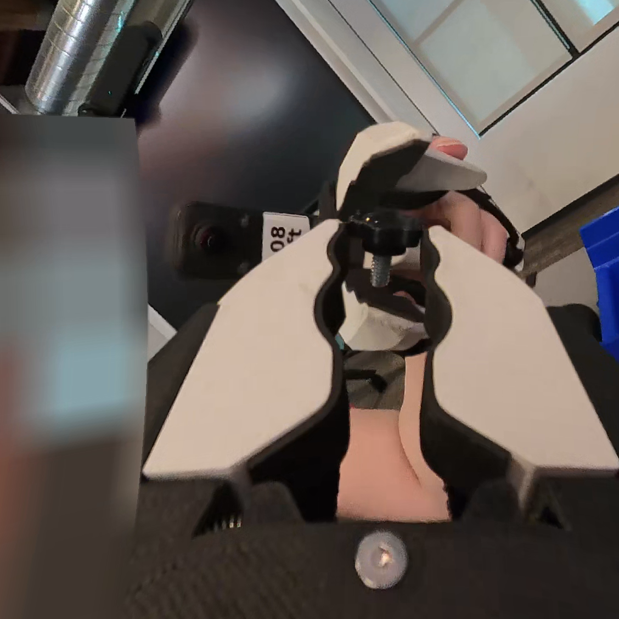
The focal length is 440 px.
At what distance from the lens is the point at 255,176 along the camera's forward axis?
1.681 meters

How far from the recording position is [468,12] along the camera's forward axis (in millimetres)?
2260

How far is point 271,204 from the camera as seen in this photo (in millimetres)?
1724

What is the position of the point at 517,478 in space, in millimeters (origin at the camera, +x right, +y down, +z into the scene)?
(30, 24, 64)

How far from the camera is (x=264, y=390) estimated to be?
3.16 inches

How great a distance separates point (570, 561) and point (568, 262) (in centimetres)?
68.2

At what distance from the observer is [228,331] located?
0.093m

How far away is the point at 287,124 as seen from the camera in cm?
151.2

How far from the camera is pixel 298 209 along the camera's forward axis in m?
1.676

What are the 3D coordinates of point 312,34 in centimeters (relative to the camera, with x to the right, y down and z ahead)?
(1.7, -164.1, 244.7)

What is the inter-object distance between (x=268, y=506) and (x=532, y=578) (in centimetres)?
3.3

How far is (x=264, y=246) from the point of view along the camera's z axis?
0.263m

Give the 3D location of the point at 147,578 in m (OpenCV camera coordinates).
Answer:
(-0.017, 0.029, 0.057)

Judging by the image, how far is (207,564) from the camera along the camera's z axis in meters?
0.057
